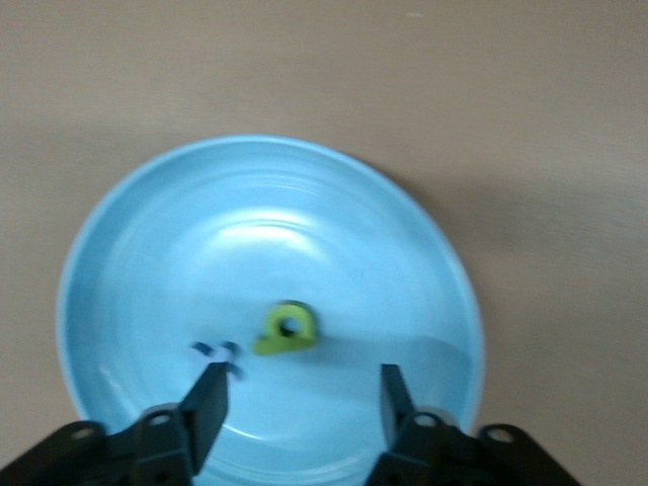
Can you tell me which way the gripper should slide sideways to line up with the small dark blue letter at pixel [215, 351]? left
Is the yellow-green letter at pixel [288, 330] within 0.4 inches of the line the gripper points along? no
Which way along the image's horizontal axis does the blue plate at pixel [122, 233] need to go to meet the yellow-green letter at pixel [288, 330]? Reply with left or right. right
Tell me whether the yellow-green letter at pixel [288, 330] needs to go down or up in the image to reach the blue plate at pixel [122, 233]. up
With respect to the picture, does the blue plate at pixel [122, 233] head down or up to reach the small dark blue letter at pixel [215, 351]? down
